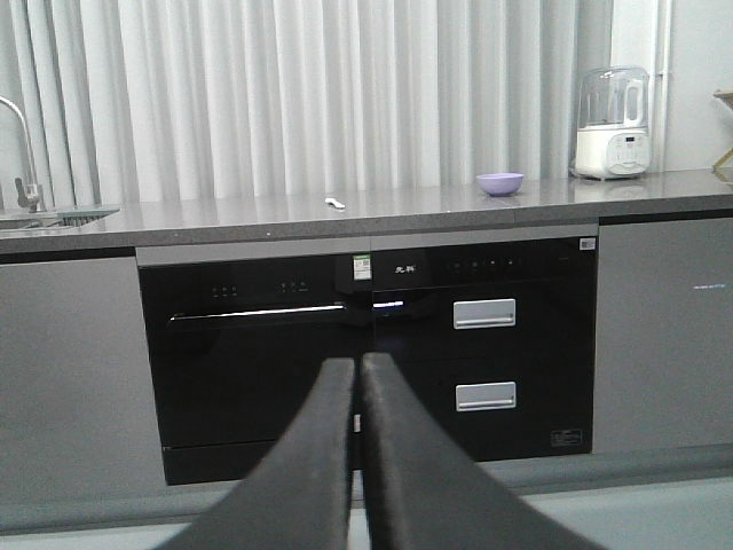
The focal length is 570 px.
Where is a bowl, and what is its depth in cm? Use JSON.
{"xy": [497, 183], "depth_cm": 160.6}
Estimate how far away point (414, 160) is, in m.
2.05
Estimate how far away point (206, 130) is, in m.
2.01
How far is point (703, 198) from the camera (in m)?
1.43
